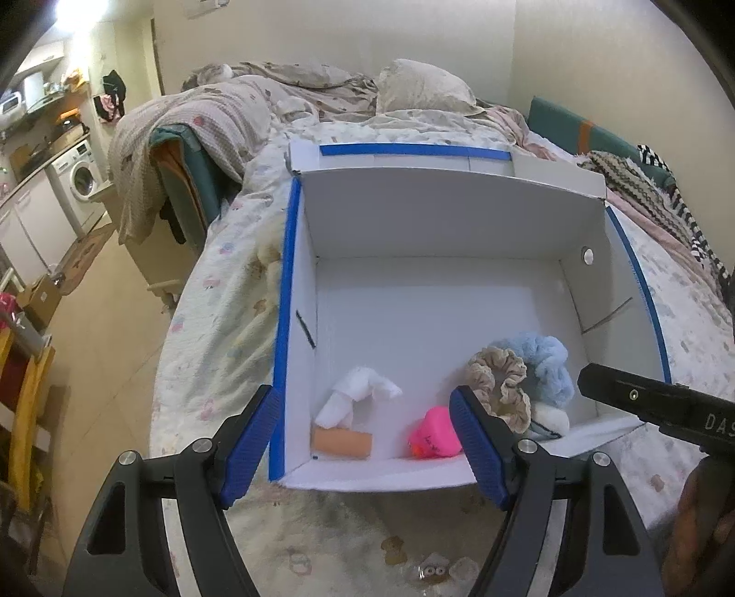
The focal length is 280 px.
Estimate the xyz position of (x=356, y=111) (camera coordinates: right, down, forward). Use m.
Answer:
(-0.034, -0.879, 1.010)

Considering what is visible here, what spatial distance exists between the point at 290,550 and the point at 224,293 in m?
0.30

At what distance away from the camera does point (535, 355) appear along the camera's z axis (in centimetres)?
21.8

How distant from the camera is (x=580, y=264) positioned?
0.920 ft

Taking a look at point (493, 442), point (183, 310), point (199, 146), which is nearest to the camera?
point (493, 442)

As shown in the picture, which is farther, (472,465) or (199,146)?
(199,146)

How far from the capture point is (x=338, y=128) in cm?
81.2

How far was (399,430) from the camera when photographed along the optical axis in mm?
240

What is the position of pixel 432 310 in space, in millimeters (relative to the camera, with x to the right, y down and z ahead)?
(72, -2, 292)

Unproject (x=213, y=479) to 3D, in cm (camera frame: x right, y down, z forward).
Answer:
(-4.2, 4.6, 6.0)

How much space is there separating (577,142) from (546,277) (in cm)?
118.6

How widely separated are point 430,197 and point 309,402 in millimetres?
214

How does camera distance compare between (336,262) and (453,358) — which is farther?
(336,262)

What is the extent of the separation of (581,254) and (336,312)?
1.036ft

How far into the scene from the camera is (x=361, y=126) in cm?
84.2

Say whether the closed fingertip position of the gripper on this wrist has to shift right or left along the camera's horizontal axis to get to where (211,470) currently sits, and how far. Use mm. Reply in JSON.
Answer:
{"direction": "left", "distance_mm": 44}

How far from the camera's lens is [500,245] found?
0.985 ft

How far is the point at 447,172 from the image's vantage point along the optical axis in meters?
0.21

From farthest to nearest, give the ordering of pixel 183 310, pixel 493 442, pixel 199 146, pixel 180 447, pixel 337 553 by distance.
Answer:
pixel 199 146 → pixel 183 310 → pixel 180 447 → pixel 337 553 → pixel 493 442

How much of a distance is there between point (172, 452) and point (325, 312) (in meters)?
0.22

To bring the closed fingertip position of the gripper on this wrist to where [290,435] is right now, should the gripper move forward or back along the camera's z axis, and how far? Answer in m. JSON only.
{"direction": "forward", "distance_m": 0.025}

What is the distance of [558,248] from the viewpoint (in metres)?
0.30

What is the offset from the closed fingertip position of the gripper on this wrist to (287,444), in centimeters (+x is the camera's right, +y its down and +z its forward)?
(-4.4, 4.1, 1.5)

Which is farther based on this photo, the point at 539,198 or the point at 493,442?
the point at 539,198

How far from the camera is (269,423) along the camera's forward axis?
0.10m

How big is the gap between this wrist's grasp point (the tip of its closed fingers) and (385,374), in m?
0.14

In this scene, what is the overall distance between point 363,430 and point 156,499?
201 mm
